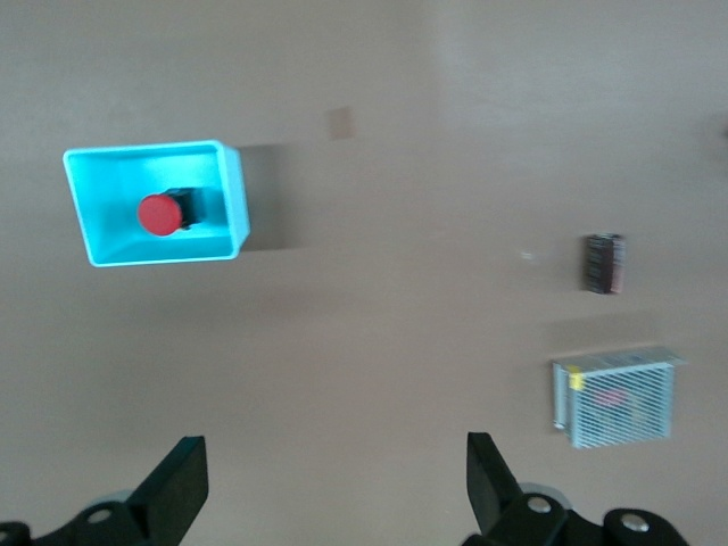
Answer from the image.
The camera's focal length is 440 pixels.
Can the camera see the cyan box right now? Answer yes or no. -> yes
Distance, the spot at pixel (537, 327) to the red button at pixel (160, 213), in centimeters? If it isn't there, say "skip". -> around 41.6 cm
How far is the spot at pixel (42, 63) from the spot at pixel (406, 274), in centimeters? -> around 42.3 cm
